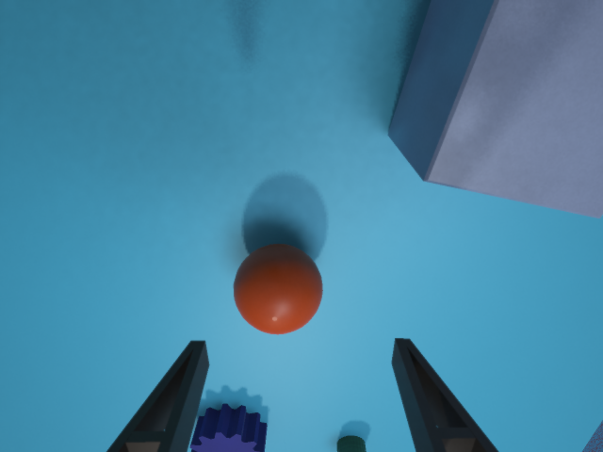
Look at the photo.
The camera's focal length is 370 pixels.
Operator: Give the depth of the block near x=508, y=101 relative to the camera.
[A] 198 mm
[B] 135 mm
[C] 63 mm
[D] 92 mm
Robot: [D] 92 mm
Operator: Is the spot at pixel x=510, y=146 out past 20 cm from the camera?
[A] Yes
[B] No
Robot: [B] No
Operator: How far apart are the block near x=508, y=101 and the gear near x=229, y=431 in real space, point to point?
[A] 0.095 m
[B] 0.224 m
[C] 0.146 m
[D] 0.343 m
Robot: [B] 0.224 m
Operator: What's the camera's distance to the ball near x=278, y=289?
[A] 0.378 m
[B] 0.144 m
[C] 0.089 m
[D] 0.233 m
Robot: [B] 0.144 m
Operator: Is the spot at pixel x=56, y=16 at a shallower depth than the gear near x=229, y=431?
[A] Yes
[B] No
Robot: [A] Yes
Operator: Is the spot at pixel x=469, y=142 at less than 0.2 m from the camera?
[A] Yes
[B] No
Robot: [A] Yes
